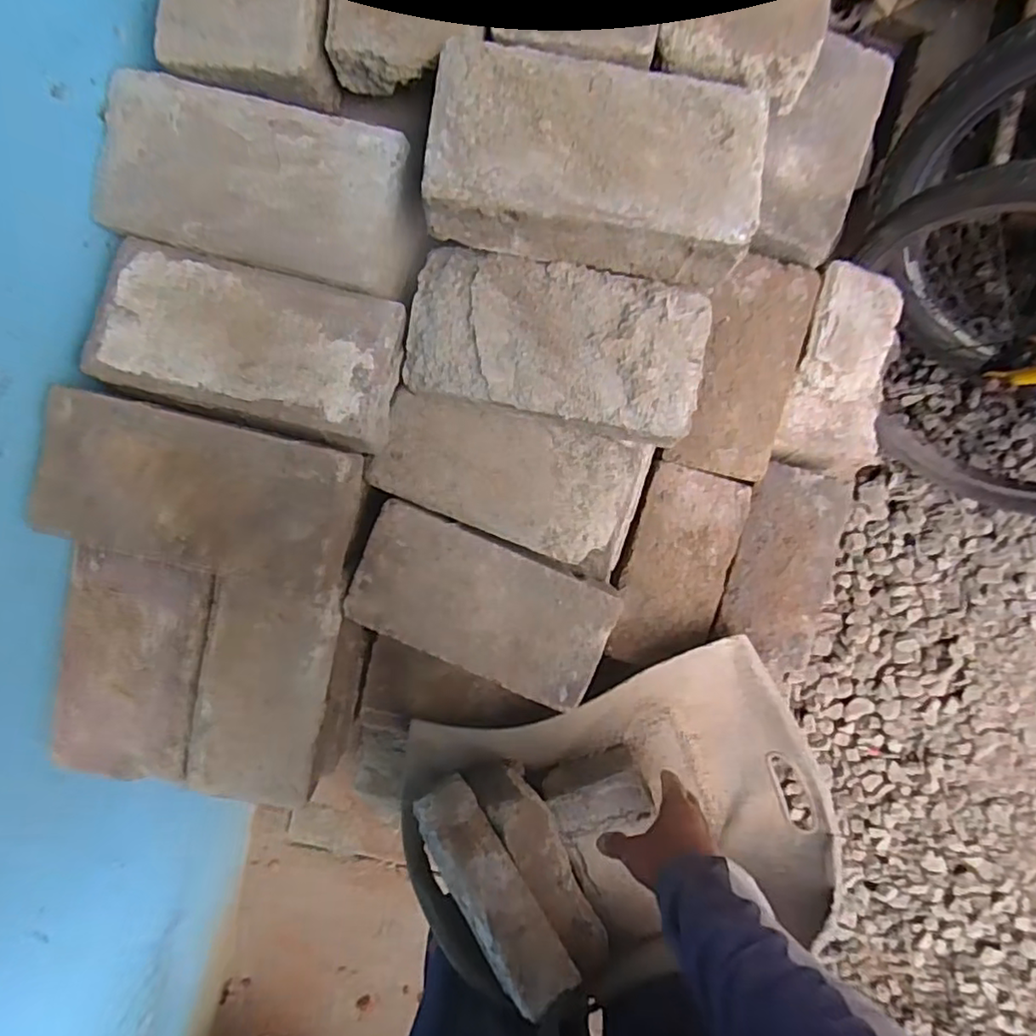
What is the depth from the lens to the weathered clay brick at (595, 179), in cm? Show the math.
Edge pixels: (428, 134), (761, 195)
True span across the line of sight ≈ 21.6 cm
Span in pixels = √((761 − 428)² + (195 − 134)²) = 339 px
Focal length ≈ 620 px
Depth = focal length × true span ÷ span in pixels = 620 × 21.6 ÷ 339 = 39.5 cm
